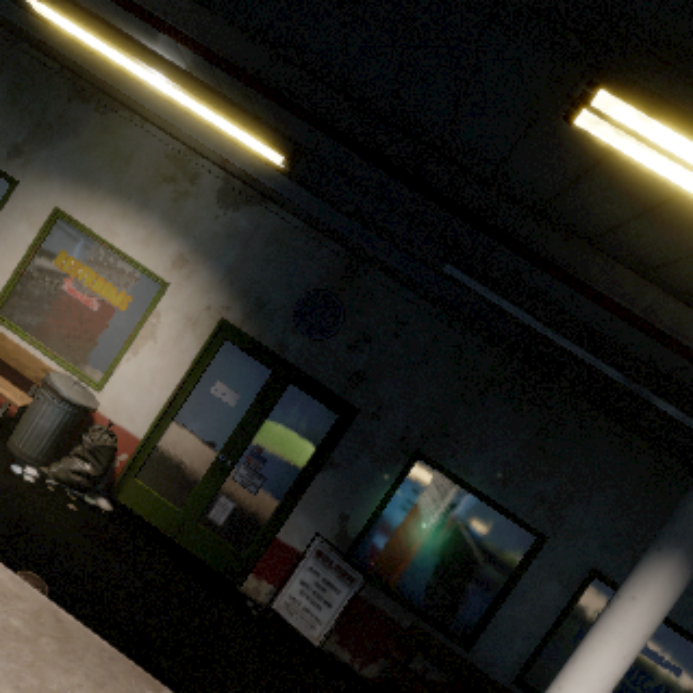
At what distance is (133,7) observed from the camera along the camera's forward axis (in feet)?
14.4

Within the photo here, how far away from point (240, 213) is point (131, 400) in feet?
8.46

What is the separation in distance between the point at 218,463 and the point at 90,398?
168 centimetres

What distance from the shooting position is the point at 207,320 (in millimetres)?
8119

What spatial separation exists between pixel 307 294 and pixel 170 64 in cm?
294

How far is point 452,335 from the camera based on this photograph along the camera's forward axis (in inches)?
318

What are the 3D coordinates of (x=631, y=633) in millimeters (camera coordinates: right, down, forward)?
(1591, 1642, 4147)

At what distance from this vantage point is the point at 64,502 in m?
7.15

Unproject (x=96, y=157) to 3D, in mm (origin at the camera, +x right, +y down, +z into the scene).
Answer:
(-3074, -2290, 8190)

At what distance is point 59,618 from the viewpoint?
493cm

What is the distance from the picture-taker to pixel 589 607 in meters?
8.04

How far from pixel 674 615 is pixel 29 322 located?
8.13 m

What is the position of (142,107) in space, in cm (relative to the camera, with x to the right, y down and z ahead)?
(-243, -279, 794)

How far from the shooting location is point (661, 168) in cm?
246

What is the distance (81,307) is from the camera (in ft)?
26.9

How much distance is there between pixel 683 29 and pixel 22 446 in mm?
7316

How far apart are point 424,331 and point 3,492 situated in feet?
15.8

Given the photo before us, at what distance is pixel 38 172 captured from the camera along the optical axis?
8194 mm
